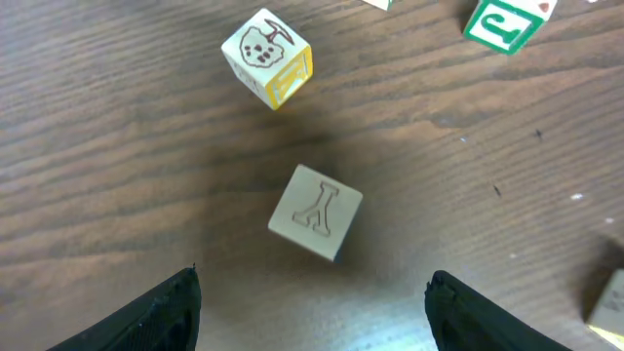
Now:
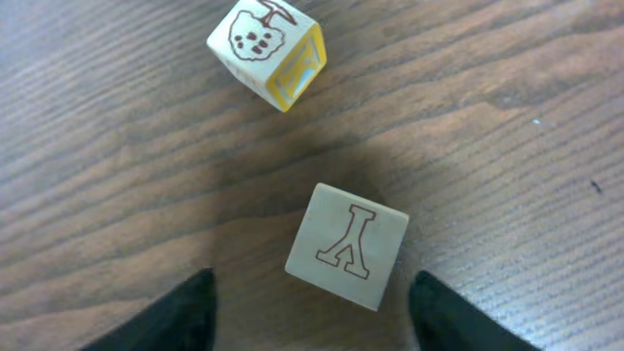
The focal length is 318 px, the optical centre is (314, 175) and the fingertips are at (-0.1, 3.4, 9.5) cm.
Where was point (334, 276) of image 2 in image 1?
[304, 233]
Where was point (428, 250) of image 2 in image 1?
[376, 227]
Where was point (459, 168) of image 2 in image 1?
[404, 168]
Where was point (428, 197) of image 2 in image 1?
[379, 188]
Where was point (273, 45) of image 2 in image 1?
[274, 57]
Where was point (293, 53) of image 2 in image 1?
[289, 65]
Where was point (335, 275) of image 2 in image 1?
[306, 232]
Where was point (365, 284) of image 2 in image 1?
[326, 240]
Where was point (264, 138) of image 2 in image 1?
[256, 129]
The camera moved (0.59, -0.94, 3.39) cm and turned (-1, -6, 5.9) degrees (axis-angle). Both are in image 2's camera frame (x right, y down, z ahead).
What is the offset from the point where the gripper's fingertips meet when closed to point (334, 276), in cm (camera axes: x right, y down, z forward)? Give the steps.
In image 1: (304, 233)
Lens distortion: small
With the camera's turn undone = (304, 233) rotated by (1, 6, -5.9) degrees = (343, 226)
Shift in y = 226 - 276 = -50 px
Pixels from centre = 226 - 175 = 51 px
Depth = (focal length * move down - pixels from centre * move ahead) / shift = (318 * (-0.94) - 51 * 3.39) / (-50) = (-298.92 - 172.89) / (-50) = -471.81 / (-50) = 9.4 cm
Right of the camera = (x - centre x) * depth / focal length = (334 - 314) * 9.4 / 318 = 0.6 cm
Down from the camera = (y - centre y) * depth / focal length = (276 - 175) * 9.4 / 318 = 3.0 cm
From the fingertips = (right, down, depth) - fingertips = (0.6, 3.0, 9.4) - (-0.1, 3.4, 9.5) = (0.7, -0.4, -0.1) cm
Between the fingers? yes
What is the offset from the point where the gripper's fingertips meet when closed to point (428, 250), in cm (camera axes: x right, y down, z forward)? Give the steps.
In image 1: (376, 227)
Lens distortion: small
With the camera's turn undone = (376, 227) rotated by (1, 6, -5.9) degrees = (416, 214)
Shift in y = 214 - 250 = -36 px
Pixels from centre = 214 - 175 = 39 px
Depth = (focal length * move down - pixels from centre * move ahead) / shift = (318 * (-0.94) - 39 * 3.39) / (-36) = (-298.92 - 132.21) / (-36) = -431.13 / (-36) = 12.0 cm
Right of the camera = (x - centre x) * depth / focal length = (428 - 314) * 12.0 / 318 = 4.3 cm
Down from the camera = (y - centre y) * depth / focal length = (250 - 175) * 12.0 / 318 = 2.8 cm
From the fingertips = (right, down, depth) - fingertips = (4.3, 2.8, 12.0) - (-0.1, 3.4, 9.5) = (4.4, -0.6, 2.5) cm
Between the fingers? no
